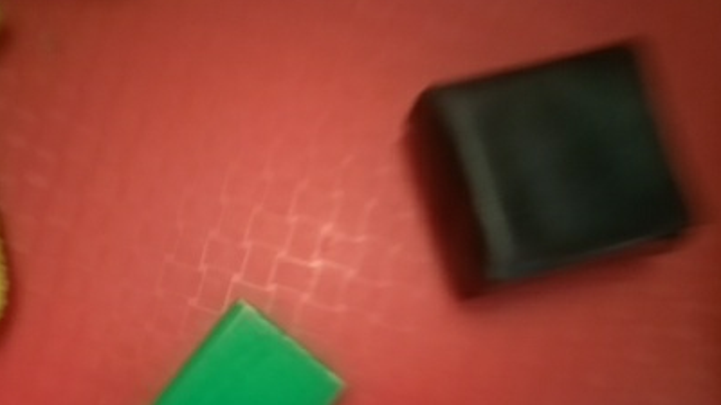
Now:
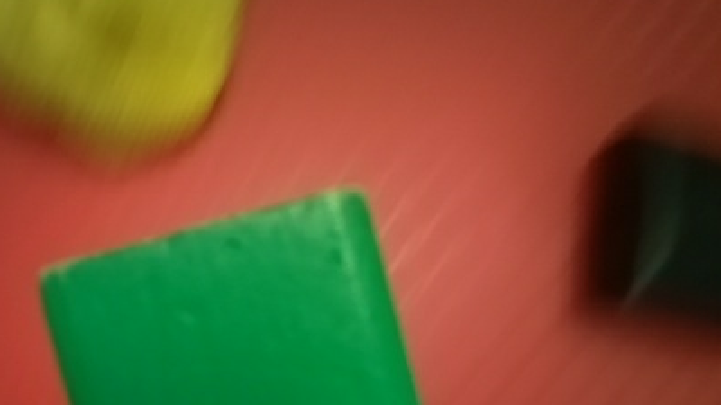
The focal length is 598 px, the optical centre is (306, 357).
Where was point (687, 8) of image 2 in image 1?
out of view
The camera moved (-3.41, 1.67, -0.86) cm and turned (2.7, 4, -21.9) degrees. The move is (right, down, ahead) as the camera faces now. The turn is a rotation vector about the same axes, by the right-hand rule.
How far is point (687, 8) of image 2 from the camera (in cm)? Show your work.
Match in image 1: out of view, so can't triangulate
Depth ≈ 15.6 cm
